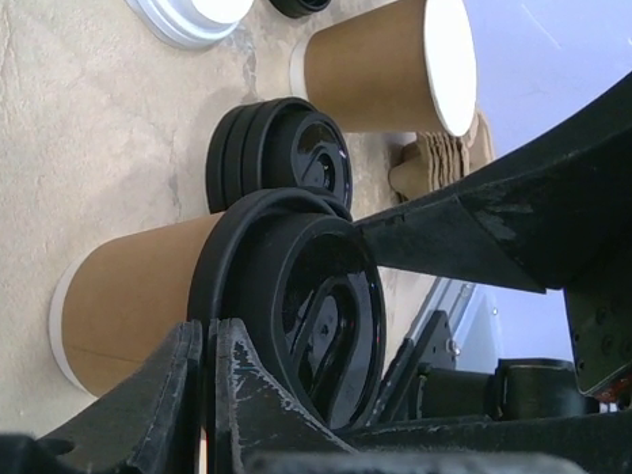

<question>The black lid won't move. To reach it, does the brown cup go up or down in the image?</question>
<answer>down</answer>
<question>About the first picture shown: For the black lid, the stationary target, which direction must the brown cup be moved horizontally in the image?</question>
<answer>left</answer>
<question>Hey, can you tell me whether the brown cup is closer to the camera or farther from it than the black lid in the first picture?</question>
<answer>farther</answer>
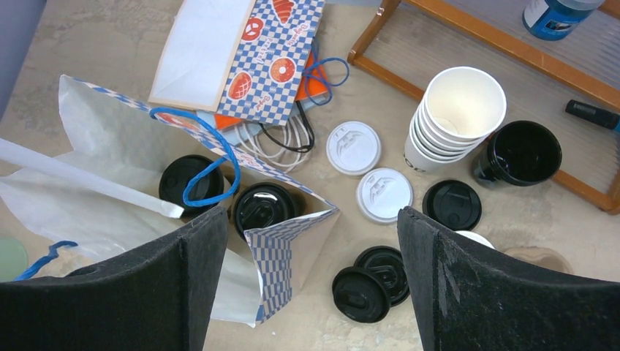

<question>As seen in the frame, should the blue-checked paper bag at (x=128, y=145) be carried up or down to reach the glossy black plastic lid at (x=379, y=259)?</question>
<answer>down</answer>
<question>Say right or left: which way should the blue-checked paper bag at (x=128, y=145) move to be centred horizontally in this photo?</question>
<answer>right</answer>
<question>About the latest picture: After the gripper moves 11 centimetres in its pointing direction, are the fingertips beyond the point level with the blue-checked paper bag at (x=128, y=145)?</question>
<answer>no</answer>
